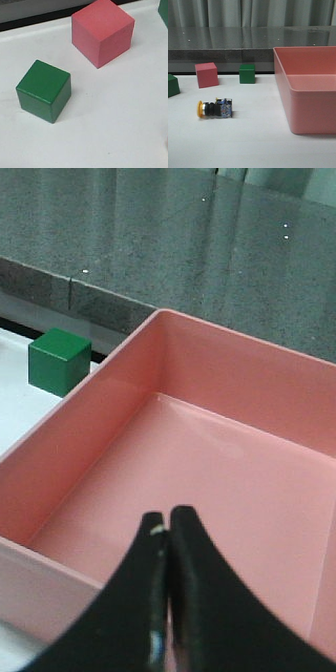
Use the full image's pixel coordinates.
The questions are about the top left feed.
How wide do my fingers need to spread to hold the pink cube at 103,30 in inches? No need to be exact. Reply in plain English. From the image, the width of the pink cube at 103,30 is estimated at 3 inches.
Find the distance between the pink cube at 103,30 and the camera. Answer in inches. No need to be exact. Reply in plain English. The camera sees the pink cube at 103,30 at a depth of 16 inches.
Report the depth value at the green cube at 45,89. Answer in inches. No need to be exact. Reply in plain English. In camera coordinates, the green cube at 45,89 has a depth of 15 inches.
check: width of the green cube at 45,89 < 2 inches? no
